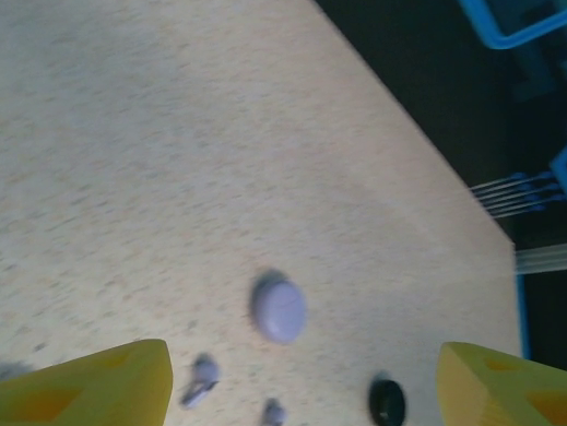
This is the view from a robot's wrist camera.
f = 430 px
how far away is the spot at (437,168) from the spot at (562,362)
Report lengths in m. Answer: Approximately 0.47 m.
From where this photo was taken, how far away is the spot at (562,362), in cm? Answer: The depth is 79 cm.
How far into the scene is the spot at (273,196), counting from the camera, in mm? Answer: 382 mm from the camera.
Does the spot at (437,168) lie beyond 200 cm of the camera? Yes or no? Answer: No.
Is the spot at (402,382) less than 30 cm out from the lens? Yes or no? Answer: No.
